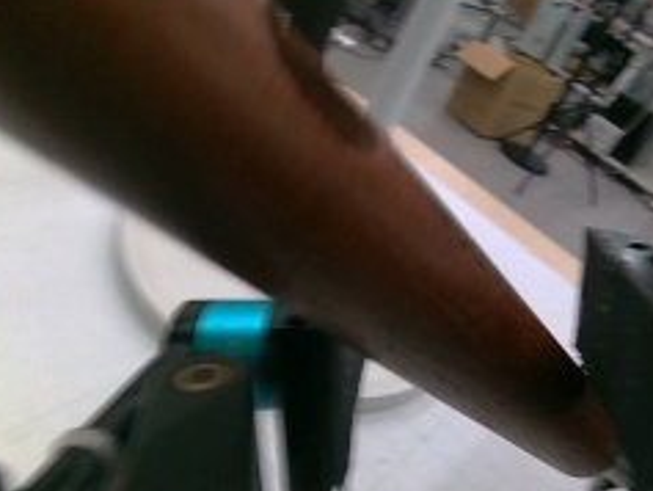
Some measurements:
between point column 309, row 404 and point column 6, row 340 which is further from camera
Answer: point column 6, row 340
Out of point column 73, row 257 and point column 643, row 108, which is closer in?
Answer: point column 73, row 257
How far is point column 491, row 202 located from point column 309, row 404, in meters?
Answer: around 0.562 metres
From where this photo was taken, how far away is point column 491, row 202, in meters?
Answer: around 0.616 metres
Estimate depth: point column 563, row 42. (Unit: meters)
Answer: around 3.451 metres
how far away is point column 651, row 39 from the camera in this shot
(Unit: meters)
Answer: around 3.265 metres
